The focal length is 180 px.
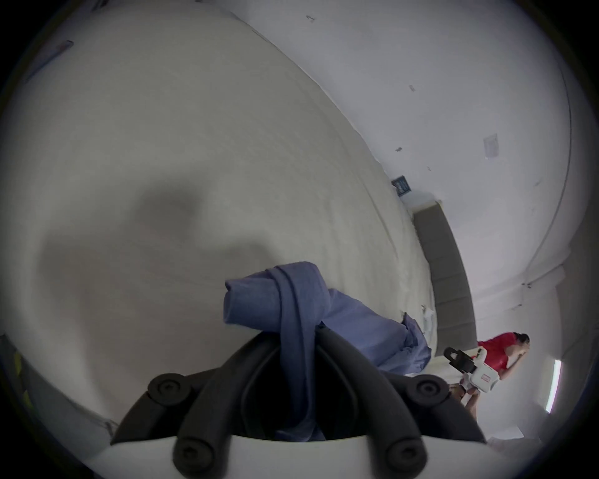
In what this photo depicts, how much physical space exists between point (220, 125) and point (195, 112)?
0.104 feet

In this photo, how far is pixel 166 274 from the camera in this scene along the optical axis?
0.10m

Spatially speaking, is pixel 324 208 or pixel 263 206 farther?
pixel 324 208

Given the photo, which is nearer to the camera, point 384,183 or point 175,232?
point 175,232

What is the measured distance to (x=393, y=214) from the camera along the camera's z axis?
614mm

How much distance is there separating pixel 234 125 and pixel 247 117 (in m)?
0.03

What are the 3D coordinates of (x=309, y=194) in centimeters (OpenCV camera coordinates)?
(1.2, -6.1, 22.9)

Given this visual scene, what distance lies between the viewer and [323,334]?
80 mm

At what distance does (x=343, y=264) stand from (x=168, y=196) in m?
0.22

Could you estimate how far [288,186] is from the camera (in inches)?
8.04

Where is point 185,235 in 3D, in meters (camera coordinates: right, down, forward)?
(-0.082, -0.003, 0.111)

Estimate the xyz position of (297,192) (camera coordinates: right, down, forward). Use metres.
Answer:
(-0.002, -0.059, 0.213)

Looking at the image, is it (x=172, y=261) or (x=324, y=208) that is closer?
(x=172, y=261)

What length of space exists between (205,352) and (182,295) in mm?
44

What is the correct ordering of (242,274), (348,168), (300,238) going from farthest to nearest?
(348,168) > (300,238) > (242,274)

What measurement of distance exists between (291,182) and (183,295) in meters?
0.17

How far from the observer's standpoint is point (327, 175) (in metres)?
0.28

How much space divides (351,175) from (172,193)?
355 millimetres

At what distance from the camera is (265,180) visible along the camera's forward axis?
0.584 feet

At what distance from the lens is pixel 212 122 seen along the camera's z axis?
142 mm

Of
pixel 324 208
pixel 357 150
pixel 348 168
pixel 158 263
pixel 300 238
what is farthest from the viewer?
pixel 357 150

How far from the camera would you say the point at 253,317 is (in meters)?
0.08

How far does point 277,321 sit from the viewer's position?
8.0 centimetres
